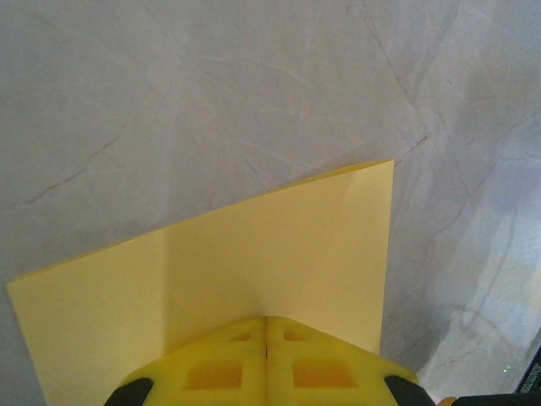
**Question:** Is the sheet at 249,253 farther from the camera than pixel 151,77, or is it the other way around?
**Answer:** sheet at 249,253

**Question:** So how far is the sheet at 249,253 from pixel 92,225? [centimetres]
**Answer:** 3.5

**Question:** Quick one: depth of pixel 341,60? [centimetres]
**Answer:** 9.3

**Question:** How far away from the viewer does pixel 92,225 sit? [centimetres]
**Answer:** 6.1

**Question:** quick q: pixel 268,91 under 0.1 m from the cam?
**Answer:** Yes.

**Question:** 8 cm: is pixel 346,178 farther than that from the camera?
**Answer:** Yes.

